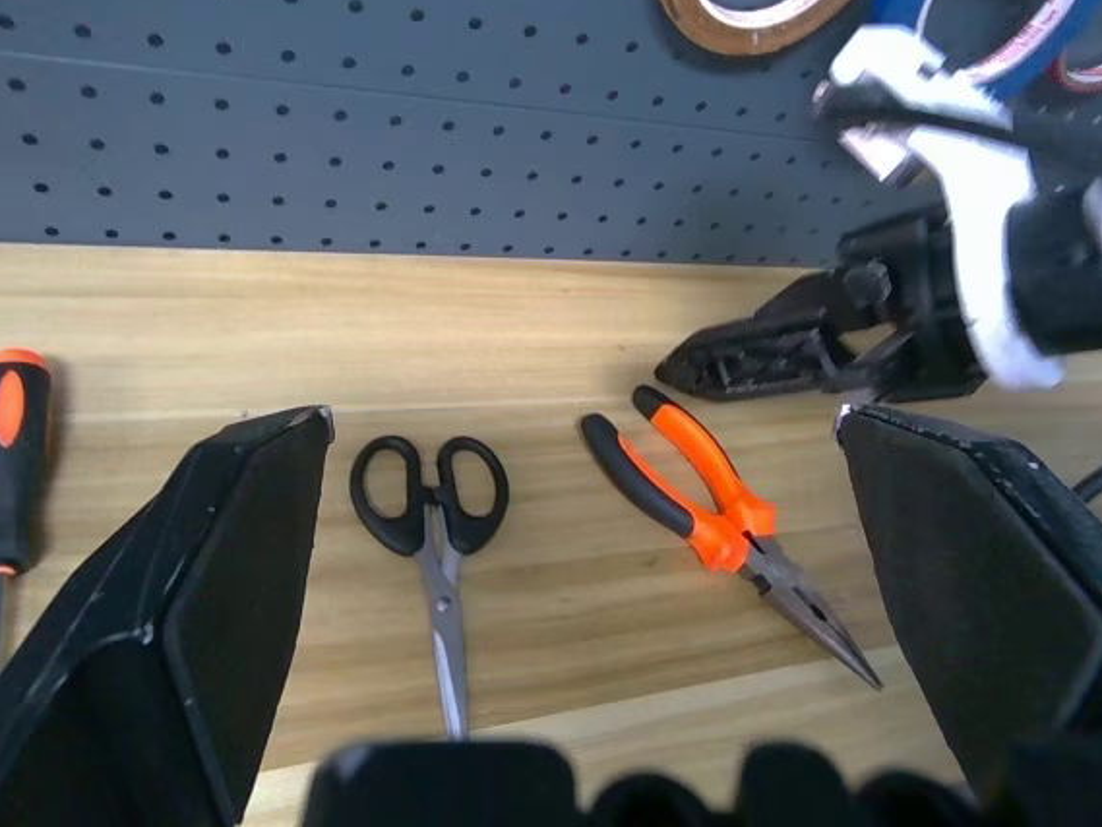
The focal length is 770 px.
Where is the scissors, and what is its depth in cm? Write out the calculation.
Pixel: (733, 535)
Edge pixels: (714, 571), (773, 512)
Size in pixels = sqrt((773 - 714)^2 + (571 - 512)^2) = 83 px
Actual size: about 3.9 cm
Depth = focal length * actual size / size in pixels = 770 * 3.9 / 83 = 36.2 cm
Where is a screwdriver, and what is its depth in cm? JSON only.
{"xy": [14, 386], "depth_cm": 29.7}
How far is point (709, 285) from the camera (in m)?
0.487
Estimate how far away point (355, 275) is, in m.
0.418
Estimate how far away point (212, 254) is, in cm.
39.9
